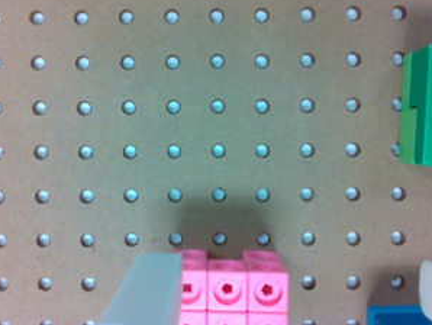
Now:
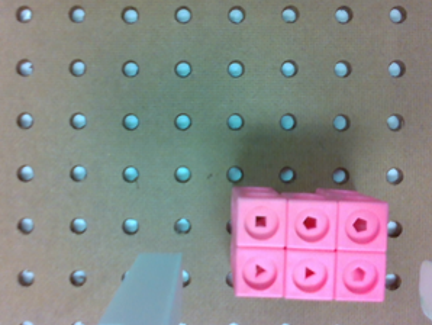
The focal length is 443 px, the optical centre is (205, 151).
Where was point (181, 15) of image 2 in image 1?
[128, 106]
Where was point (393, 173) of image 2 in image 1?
[307, 235]
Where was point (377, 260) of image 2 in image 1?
[281, 319]
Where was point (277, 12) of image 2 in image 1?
[207, 105]
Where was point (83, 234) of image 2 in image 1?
[49, 290]
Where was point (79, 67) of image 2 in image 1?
[42, 151]
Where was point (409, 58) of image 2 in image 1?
[317, 141]
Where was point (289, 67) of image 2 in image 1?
[219, 148]
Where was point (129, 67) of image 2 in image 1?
[85, 150]
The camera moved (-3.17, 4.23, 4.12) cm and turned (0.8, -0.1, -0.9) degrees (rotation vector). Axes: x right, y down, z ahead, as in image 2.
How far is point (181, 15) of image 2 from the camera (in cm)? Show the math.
Match in image 1: (128, 106)
Lens distortion: small
Corrected for the turn = (128, 106) rotated by (-0.8, 0.1, 0.9) degrees = (130, 111)
Disparity in y = 111 - 15 = 96 px
Pixels from centre = 111 - 151 = -40 px
Depth = (focal length * move down - pixels from centre * move ahead) / disparity = (443 * 4.23 - (-40) * 4.12) / 96 = (1873.89 - (-164.8)) / 96 = 2038.69 / 96 = 21.2 cm
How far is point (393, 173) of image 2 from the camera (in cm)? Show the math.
Match in image 1: (307, 235)
Lens distortion: small
Corrected for the turn = (307, 235) rotated by (-0.8, 0.1, 0.9) degrees = (307, 243)
Disparity in x = 307 - 393 = -86 px
Pixels from centre = 307 - 205 = 102 px
Depth = (focal length * move right - pixels from centre * move ahead) / disparity = (443 * (-3.17) - 102 * 4.12) / (-86) = (-1404.31 - 420.24) / (-86) = -1824.55 / (-86) = 21.2 cm
